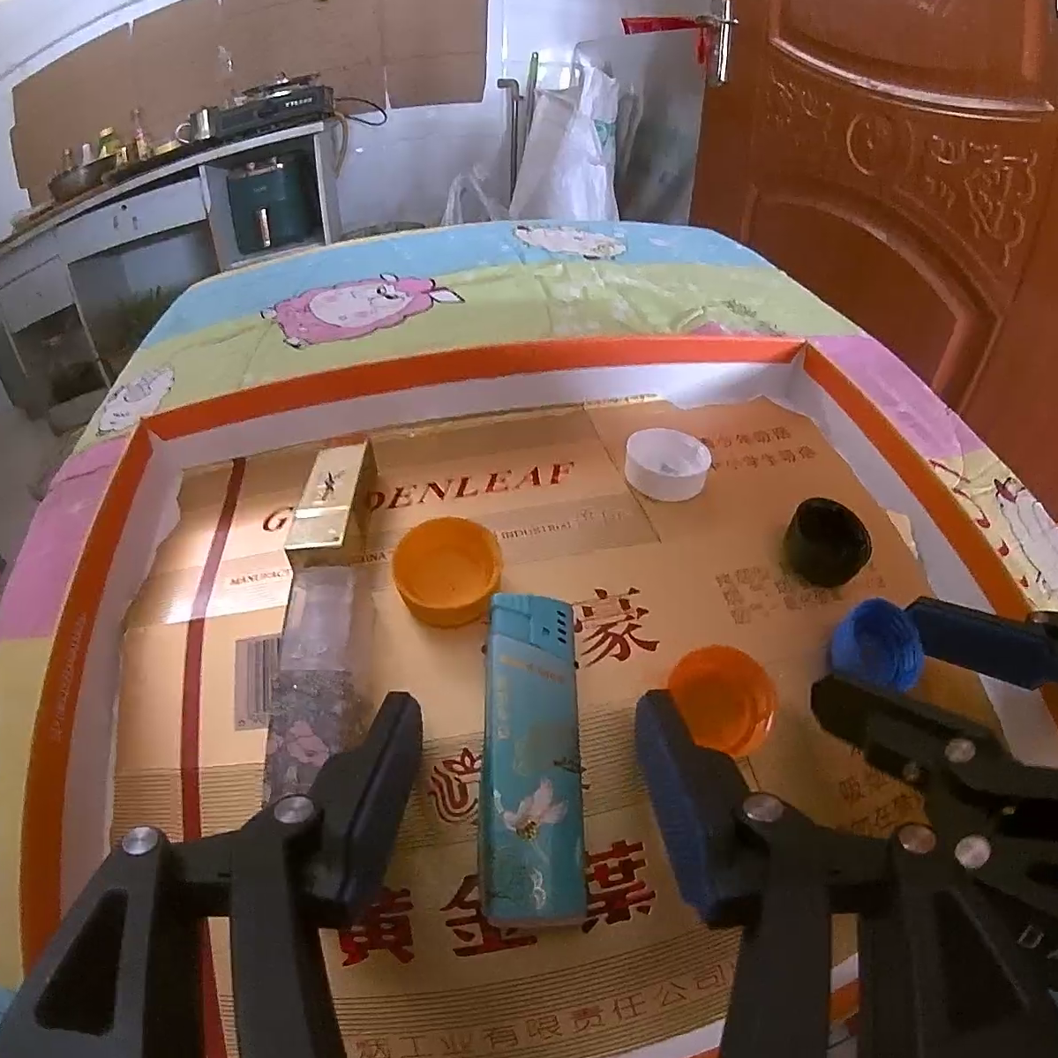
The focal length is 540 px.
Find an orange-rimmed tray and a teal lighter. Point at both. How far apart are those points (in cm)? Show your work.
Orange-rimmed tray: at (97, 583), depth ≈ 13.5 cm
Teal lighter: at (534, 760), depth ≈ 11.6 cm
Gap across the image ≈ 14.7 cm
Depth gap = 13.5 - 11.6 = 1.9 cm
Distance = √(gap across the image² + depth gap²) = √(14.7² + 1.9²) = 14.8 cm
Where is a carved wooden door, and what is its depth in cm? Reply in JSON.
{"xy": [935, 213], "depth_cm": 38.6}
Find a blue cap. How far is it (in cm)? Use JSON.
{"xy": [878, 645], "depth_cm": 14.1}
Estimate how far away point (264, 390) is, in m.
0.185
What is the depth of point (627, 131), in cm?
117.3
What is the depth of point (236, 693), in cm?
13.3
